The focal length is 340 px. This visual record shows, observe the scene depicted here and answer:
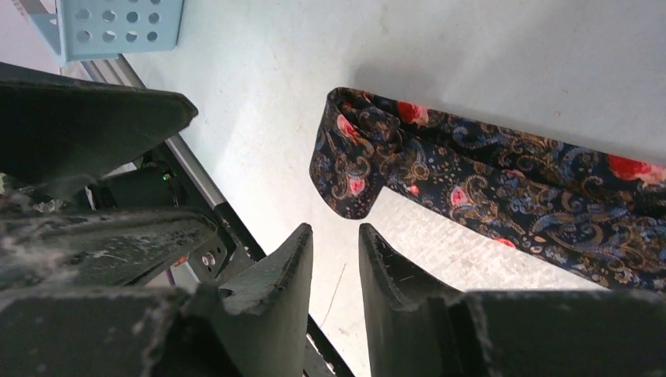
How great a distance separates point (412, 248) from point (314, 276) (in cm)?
9.4

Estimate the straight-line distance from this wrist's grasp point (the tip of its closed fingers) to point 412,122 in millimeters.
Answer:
67

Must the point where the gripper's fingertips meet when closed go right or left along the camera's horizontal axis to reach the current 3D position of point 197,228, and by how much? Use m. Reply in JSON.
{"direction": "left", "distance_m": 0.043}

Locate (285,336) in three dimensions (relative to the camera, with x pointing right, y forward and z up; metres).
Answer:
(-0.012, 0.077, -0.034)

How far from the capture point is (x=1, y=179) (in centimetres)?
14.0

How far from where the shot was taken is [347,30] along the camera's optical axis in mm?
180

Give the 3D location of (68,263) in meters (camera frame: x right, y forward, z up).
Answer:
(-0.074, 0.092, -0.021)

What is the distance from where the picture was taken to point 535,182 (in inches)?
5.32

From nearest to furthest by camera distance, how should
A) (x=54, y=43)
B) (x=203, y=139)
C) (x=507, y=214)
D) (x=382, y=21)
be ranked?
1. (x=507, y=214)
2. (x=382, y=21)
3. (x=54, y=43)
4. (x=203, y=139)

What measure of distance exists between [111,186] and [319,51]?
0.754ft

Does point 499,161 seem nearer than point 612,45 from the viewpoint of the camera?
No

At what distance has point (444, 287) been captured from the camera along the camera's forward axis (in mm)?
79

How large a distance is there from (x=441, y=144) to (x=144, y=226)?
129mm

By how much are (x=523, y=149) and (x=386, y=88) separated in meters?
0.073

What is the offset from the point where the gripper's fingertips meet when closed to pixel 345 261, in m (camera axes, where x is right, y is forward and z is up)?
(0.008, 0.084, -0.032)

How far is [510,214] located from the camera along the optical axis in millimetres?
143

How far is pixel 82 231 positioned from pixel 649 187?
18.0cm

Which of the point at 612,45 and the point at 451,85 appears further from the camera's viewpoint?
the point at 451,85

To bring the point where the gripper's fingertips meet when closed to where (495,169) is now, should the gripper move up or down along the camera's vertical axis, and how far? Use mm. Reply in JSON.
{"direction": "up", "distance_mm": 26}

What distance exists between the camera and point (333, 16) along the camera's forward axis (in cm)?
18.3

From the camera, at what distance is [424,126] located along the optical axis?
0.165 metres

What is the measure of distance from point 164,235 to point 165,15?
227mm

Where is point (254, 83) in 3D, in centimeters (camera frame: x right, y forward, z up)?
(-5.7, 23.8, 7.4)

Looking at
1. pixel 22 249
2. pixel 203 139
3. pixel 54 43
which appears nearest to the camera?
pixel 22 249

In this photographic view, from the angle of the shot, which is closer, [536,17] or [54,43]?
[536,17]

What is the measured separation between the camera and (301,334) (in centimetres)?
10.7

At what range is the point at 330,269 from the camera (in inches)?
9.67
